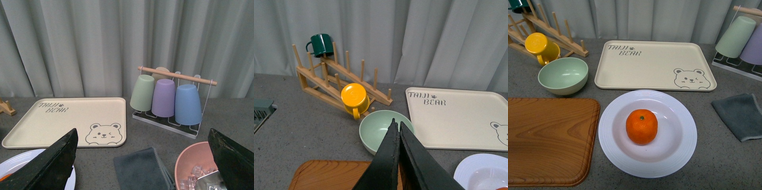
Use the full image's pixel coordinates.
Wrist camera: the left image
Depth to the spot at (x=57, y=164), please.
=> 7.6 centimeters
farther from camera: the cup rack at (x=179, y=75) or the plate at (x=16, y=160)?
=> the cup rack
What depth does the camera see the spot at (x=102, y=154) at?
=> 44.9 centimeters
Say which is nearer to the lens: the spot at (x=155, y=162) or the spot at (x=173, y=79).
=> the spot at (x=155, y=162)
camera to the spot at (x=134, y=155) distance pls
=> 43.3 centimeters
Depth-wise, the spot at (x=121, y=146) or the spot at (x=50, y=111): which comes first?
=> the spot at (x=121, y=146)
